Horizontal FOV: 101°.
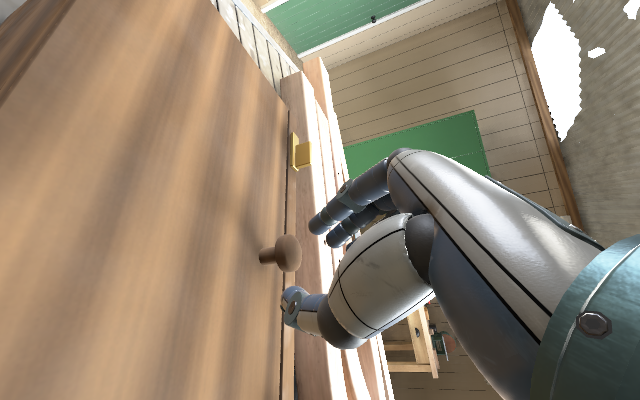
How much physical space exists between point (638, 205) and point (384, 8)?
2.907 meters

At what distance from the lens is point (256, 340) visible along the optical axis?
192 millimetres

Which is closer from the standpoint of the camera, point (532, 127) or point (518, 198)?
point (518, 198)

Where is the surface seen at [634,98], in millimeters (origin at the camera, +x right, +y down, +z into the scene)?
(2170, -700, 1832)

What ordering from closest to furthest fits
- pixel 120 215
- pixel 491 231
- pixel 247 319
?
pixel 491 231 < pixel 120 215 < pixel 247 319

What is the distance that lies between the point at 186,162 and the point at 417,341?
10.588ft

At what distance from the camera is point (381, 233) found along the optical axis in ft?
0.279

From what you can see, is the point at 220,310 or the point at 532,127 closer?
the point at 220,310

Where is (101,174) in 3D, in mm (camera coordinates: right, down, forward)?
(-98, -11, 119)

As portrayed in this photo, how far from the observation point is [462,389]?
3.123 meters

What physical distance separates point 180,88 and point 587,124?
334.3 cm

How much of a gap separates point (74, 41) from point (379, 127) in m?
3.712

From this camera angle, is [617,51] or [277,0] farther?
[277,0]

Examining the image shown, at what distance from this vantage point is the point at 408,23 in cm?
325.8

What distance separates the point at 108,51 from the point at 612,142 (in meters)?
3.166

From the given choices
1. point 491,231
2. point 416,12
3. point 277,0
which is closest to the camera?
point 491,231

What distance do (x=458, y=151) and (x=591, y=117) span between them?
1.029m

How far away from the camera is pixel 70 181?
0.108 metres

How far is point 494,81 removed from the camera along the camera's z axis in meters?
3.143

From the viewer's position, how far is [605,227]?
241.2cm

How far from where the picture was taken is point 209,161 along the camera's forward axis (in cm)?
18.6

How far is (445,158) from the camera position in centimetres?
10.3

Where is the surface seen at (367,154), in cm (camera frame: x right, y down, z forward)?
(56.9, -54.5, 318.1)
